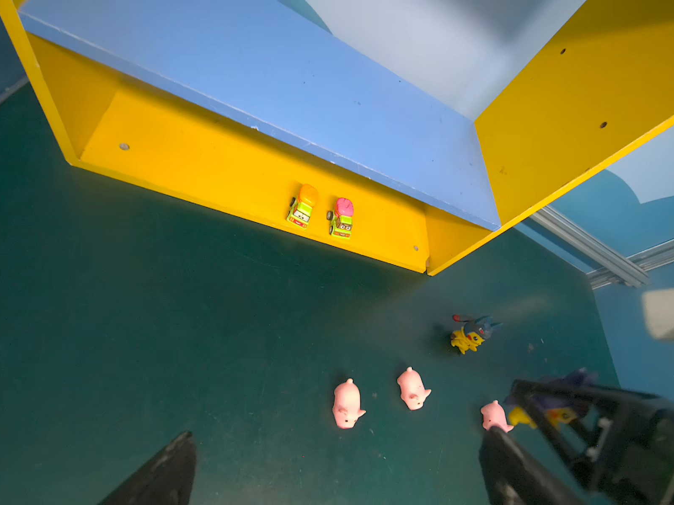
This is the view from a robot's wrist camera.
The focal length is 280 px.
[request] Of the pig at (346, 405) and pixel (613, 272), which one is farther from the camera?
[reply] Pixel (613, 272)
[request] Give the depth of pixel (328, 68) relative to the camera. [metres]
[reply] Approx. 0.349 metres
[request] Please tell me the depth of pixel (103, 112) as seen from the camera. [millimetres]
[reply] Approx. 339 millimetres
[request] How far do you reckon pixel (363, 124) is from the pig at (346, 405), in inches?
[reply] Approx. 11.6 inches
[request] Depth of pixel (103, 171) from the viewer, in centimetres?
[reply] Approx. 31.9 centimetres
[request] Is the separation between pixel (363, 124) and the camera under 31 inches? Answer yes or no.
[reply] Yes
